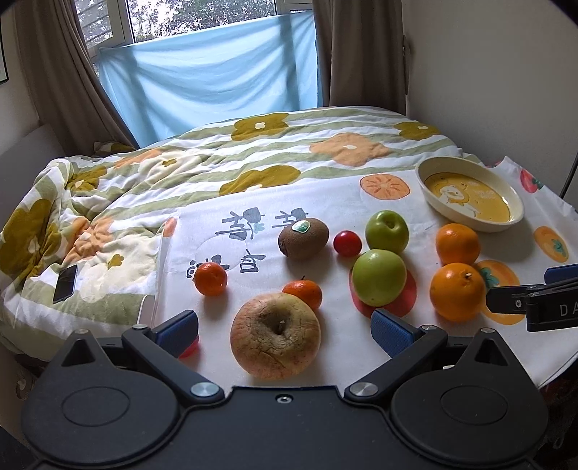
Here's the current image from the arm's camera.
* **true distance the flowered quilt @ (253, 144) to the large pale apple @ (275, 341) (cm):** 97.0
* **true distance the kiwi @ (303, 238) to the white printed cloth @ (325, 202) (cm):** 11.9
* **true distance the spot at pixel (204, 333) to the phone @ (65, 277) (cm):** 64.9
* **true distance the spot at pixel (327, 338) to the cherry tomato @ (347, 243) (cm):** 11.0
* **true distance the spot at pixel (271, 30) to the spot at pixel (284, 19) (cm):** 10.5
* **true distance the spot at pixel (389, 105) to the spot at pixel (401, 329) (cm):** 168.4
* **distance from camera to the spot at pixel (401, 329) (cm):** 10.6
